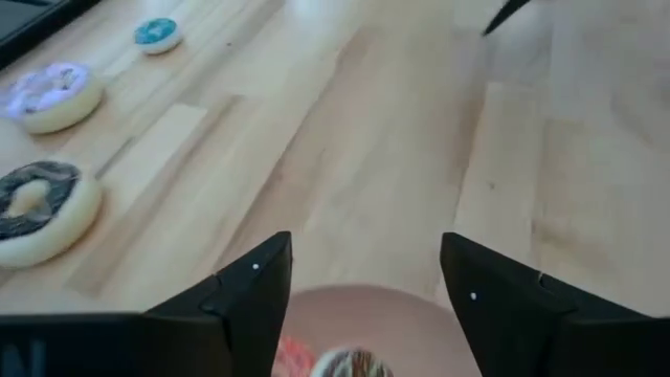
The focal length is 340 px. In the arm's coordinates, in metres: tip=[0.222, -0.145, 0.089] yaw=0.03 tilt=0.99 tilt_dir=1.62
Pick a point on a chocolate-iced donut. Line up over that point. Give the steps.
Chocolate-iced donut: at (49, 193)
Spot straight below the gripper: (362, 331)
Gap right in the picture ≈ -0.217 m
Gap up in the picture ≈ 0.091 m
Picture right, in the arm's axes = (cos(yaw), sin(yaw)) = (cos(0.03), sin(0.03)) = (1.000, 0.030)
Picture up, in the arm's axes = (-sin(yaw), cos(yaw)) = (-0.030, 1.000)
Move = gap right × picture right + gap up × picture up = -0.217 × (1.000, 0.030) + 0.091 × (-0.030, 1.000) = (-0.220, 0.084) m
Goal = tip + move = (0.222, -0.145) + (-0.220, 0.084) = (0.002, -0.061) m
Distance to move = √((-0.220)² + 0.084²) = 0.235 m
Lined up before the move (within 0.02 m)? 0.235 ≥ 0.02, so no
